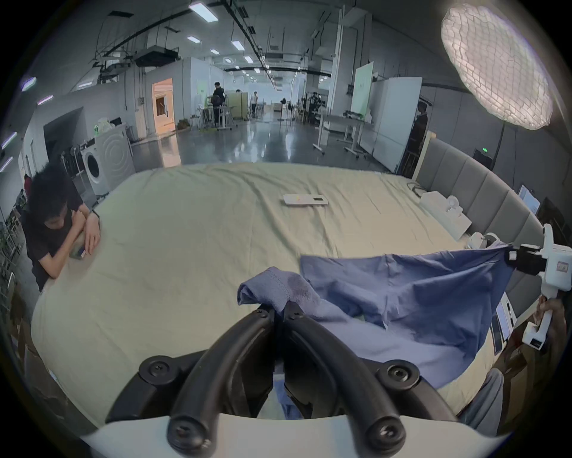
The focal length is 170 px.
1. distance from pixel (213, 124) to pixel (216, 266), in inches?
239.8 inches
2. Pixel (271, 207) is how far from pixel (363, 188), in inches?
18.5 inches
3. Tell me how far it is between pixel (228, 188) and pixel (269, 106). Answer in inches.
253.0 inches
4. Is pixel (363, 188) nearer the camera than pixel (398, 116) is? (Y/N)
Y
